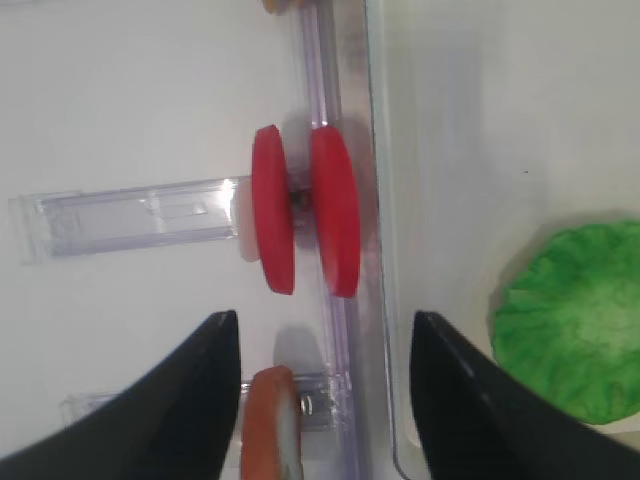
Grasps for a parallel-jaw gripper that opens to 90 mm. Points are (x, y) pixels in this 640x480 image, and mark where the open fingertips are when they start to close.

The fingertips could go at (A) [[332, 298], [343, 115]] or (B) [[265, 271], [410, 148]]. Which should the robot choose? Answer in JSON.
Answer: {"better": "A", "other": "blocked"}

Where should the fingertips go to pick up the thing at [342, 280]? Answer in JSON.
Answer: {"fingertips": [[303, 214], [380, 203]]}

